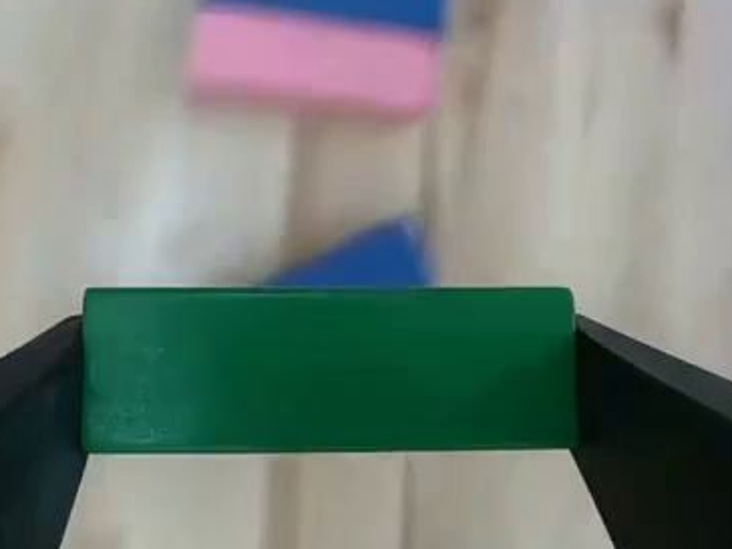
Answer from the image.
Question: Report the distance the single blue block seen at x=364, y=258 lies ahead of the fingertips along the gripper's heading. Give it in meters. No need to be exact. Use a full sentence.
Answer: Along where the gripper points, the separation between its tips and the single blue block seen at x=364, y=258 is 0.09 m.

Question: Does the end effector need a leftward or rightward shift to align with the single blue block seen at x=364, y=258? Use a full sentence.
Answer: Aligning the TCP with the single blue block seen at x=364, y=258 requires a shift to the right.

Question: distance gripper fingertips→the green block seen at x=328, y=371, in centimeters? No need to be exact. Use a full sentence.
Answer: The gap from the gripper tips to the green block seen at x=328, y=371 is around 2 cm.

